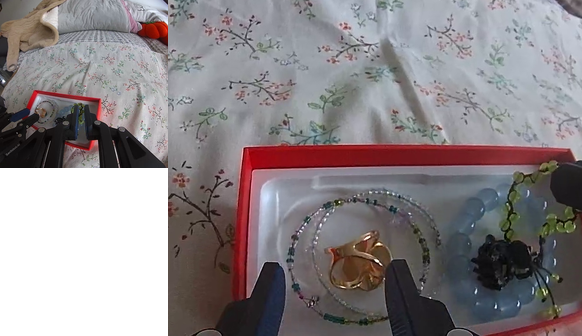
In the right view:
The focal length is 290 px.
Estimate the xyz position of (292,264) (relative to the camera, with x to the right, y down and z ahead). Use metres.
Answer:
(-0.034, 0.040, 0.140)

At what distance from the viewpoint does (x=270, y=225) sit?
14.8 cm

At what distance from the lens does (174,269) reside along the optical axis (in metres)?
0.156

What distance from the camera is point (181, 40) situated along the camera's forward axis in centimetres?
29.3

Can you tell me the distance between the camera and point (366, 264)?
0.462ft

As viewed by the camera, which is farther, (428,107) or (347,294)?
(428,107)

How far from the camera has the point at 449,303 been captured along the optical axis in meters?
0.141

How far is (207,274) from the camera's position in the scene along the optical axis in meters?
0.160

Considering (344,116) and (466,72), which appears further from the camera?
(466,72)

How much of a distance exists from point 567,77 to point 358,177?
347 millimetres

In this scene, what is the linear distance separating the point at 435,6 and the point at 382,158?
0.265 metres

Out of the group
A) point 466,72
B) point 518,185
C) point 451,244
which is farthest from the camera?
point 466,72

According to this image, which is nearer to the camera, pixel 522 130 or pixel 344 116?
pixel 344 116

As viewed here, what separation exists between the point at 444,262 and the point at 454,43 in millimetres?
279

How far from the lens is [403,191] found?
0.565 ft

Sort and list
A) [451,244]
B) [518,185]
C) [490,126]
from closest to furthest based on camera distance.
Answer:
1. [451,244]
2. [518,185]
3. [490,126]

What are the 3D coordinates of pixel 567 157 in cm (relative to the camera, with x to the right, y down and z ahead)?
(11.3, -0.7, 18.4)

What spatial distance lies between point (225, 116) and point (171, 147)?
4.4 centimetres

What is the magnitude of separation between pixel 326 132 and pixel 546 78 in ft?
0.937

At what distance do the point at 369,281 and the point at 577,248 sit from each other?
0.113m

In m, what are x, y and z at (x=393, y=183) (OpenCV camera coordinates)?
(0.009, 0.007, 0.173)

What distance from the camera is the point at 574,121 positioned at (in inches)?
11.89

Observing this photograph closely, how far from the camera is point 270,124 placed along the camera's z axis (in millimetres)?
227
